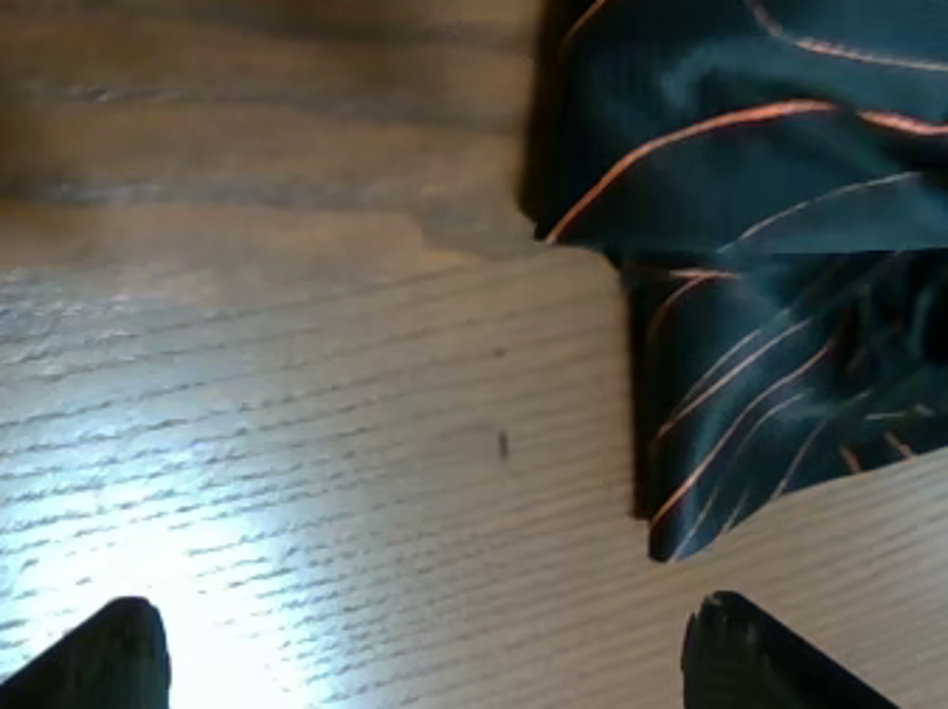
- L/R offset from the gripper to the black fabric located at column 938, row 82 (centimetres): right: 7.7
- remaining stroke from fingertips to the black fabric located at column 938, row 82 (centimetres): 6.8
